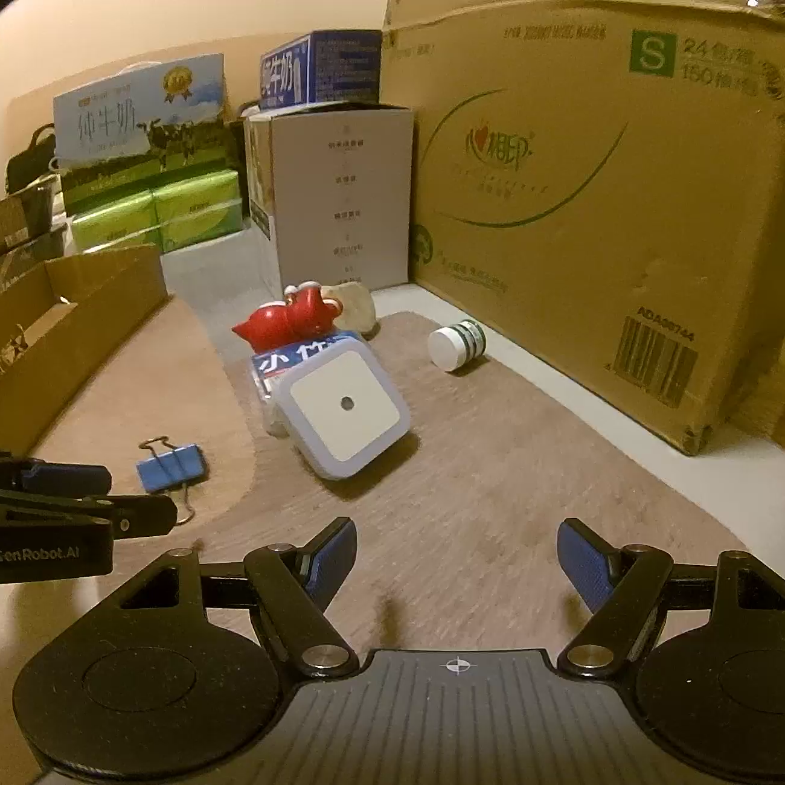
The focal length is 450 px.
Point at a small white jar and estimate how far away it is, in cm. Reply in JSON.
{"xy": [457, 346], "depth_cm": 30.9}
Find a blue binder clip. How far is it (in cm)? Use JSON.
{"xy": [173, 465], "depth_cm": 21.9}
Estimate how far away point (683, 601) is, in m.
0.08
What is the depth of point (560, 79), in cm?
22.2
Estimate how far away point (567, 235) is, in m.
0.28
